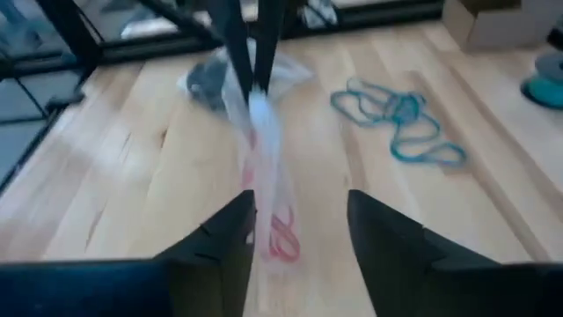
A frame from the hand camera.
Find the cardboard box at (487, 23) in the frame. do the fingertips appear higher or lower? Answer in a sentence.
The fingertips are lower in the frame.
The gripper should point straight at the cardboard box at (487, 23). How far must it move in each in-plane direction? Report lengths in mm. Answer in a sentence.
To center the cardboard box at (487, 23) on the tool axis, the gripper moves 266 millimetres to the right and 90 millimetres up.
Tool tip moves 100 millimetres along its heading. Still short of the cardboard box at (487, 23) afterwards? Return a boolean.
true
